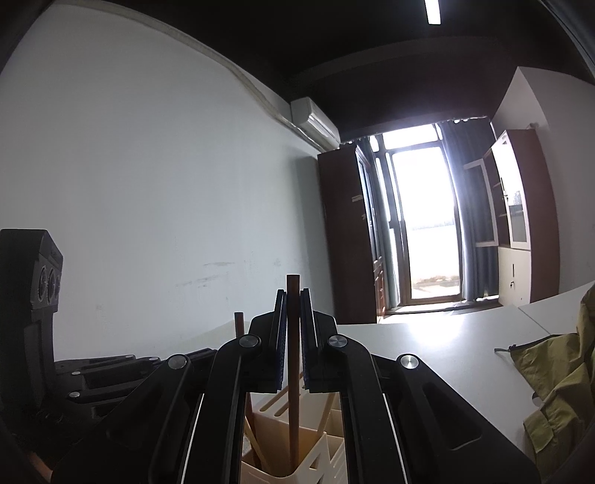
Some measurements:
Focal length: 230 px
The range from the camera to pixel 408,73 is 5.9 feet.
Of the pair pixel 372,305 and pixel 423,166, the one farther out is pixel 423,166.
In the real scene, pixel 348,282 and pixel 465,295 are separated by 5.5 feet, point to point.
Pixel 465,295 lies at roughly 7.6 feet from the camera.
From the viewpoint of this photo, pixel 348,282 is 7.2 feet away.
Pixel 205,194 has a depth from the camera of 3.3 feet.
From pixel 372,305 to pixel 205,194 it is 5.8 feet.
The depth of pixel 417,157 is 8.8 feet.
